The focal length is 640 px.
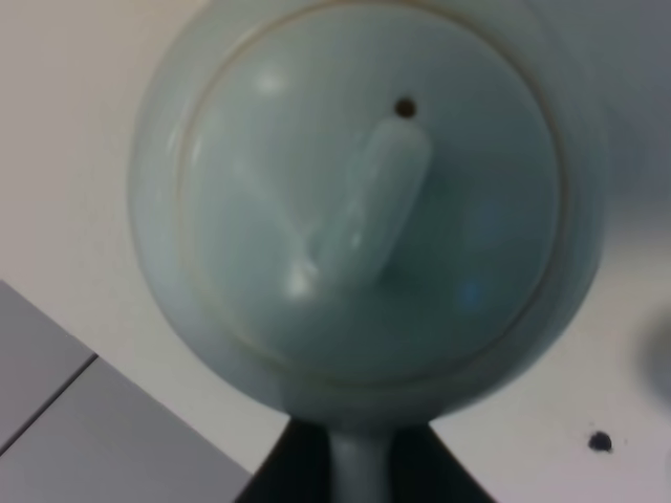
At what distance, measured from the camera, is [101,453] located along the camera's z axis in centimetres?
51.5

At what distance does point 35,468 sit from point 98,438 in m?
0.059

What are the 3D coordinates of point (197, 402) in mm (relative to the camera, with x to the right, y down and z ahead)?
(-75, 84, 348)

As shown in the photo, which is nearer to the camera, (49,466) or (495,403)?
(495,403)

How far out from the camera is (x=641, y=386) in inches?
7.89

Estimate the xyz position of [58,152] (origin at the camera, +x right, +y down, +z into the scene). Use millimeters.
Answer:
(-116, -40, 269)

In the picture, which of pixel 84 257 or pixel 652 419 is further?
pixel 84 257

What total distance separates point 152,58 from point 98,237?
112 millimetres

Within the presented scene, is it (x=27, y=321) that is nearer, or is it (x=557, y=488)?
(x=557, y=488)

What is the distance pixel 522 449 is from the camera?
24.7 centimetres

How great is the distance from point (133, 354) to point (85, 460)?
0.224m

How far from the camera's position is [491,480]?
0.271 meters

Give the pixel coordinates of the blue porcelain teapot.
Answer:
(367, 200)

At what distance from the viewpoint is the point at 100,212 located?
28.1 centimetres

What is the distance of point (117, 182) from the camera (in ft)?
0.860

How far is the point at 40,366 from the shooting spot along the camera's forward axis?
1.703ft

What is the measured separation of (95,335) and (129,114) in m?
0.162

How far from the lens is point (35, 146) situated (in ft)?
0.899
